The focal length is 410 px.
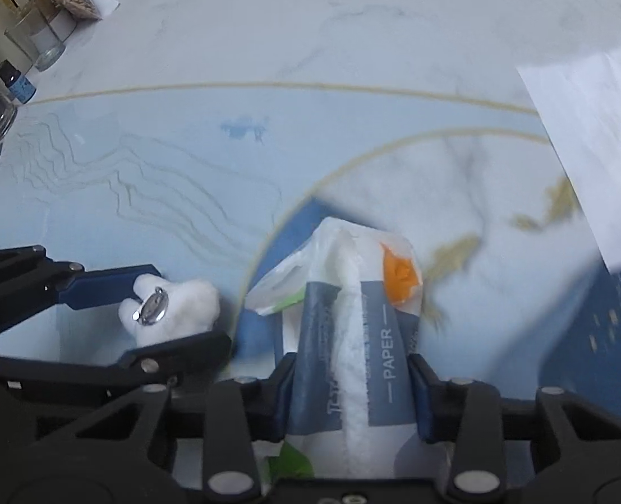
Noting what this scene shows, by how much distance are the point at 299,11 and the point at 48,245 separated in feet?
0.887

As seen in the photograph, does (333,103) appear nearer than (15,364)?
No

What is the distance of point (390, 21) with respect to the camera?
27.5cm

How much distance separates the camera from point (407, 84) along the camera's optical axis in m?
0.242

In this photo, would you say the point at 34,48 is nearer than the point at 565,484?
No

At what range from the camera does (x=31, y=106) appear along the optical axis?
385 millimetres

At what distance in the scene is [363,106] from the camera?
0.797 ft

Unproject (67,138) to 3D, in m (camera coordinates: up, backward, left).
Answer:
(0.103, -0.324, 0.222)

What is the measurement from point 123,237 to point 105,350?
72 millimetres

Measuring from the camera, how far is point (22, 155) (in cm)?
34.2

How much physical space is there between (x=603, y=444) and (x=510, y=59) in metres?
0.255

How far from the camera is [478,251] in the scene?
18.7 centimetres

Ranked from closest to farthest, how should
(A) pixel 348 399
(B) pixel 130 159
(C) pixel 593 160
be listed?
(A) pixel 348 399, (C) pixel 593 160, (B) pixel 130 159

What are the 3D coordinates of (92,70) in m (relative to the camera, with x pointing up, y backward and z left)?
(0.189, -0.368, 0.234)

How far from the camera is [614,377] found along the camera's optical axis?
0.144m

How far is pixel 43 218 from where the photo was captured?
0.940 feet

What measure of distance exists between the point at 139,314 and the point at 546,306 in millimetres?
187

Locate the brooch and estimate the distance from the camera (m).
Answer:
(171, 311), 0.179 m
